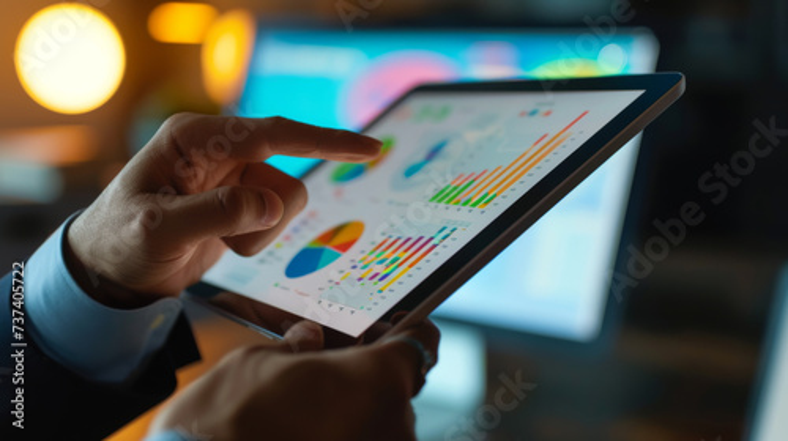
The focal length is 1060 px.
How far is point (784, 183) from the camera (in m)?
1.237
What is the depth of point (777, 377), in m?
1.003
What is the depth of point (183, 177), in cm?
84.6
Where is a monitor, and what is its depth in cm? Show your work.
Position in the image: (413, 57)
Edge pixels: (262, 25), (612, 259)
Apparent span = √((612 - 262)² + (259 - 25)²) = 421 px
Real span ≈ 46.0 cm
Depth = focal length × real span / apparent span = 1060 × 46.0 / 421 = 115.8 cm
